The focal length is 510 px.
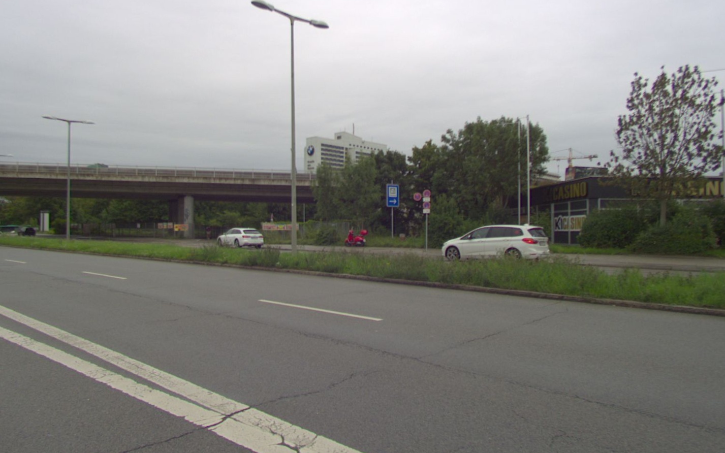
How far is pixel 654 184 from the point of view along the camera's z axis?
2781cm

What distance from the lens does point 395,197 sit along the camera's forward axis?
1446 inches

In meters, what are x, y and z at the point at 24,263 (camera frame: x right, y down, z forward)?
(-13.28, 1.41, 18.82)

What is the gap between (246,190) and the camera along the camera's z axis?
206 ft

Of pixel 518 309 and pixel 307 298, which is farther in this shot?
pixel 307 298

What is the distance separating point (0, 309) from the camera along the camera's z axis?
850cm

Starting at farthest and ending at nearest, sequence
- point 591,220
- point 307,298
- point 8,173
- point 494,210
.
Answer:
1. point 8,173
2. point 494,210
3. point 591,220
4. point 307,298

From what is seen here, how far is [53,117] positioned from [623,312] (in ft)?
114

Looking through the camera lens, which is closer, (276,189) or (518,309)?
(518,309)

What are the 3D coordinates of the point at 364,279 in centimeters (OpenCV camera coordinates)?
(1, 129, 1273)

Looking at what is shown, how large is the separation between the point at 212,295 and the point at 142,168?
5363 cm

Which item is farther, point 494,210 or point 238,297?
point 494,210

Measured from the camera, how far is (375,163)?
37915 millimetres

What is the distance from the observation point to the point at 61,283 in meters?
12.5

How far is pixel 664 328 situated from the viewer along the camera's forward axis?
7409mm

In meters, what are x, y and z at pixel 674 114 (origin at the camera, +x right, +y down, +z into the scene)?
(15.01, -5.31, 25.89)

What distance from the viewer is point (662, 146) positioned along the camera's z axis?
2707cm

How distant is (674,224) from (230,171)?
47051 mm

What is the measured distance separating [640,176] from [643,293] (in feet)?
61.1

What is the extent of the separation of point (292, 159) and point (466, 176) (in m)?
25.3

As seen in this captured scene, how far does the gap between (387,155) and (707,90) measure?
23499 mm

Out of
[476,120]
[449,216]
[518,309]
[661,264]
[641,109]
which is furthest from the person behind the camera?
[476,120]

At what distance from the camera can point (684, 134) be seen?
26.1 meters
